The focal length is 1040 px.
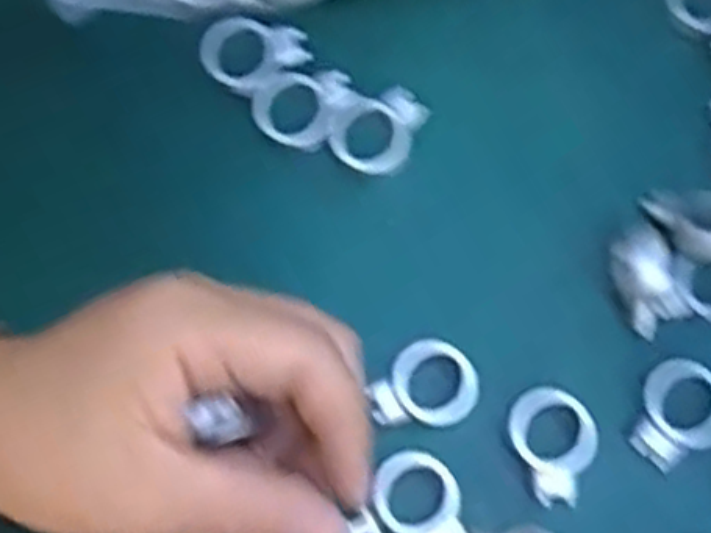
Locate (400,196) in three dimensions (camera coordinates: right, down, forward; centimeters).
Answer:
(1.6, -2.4, 35.7)

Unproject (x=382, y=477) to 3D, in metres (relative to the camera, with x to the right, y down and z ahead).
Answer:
(0.009, 0.066, 0.330)

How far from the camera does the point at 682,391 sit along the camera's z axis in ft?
1.096

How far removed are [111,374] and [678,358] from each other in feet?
0.592

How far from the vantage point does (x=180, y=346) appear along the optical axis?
262 millimetres

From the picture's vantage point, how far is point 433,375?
0.339 m

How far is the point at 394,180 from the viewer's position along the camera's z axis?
35.6 cm

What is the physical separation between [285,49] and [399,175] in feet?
0.199

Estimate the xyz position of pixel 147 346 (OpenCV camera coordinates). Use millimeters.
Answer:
(-51, 20, 263)

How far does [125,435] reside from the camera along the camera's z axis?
10.43 inches

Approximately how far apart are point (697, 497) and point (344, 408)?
0.131m

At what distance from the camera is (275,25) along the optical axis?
1.212ft

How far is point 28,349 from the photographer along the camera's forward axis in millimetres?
282

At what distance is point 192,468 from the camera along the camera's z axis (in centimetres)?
26.8

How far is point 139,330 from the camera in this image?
267 millimetres
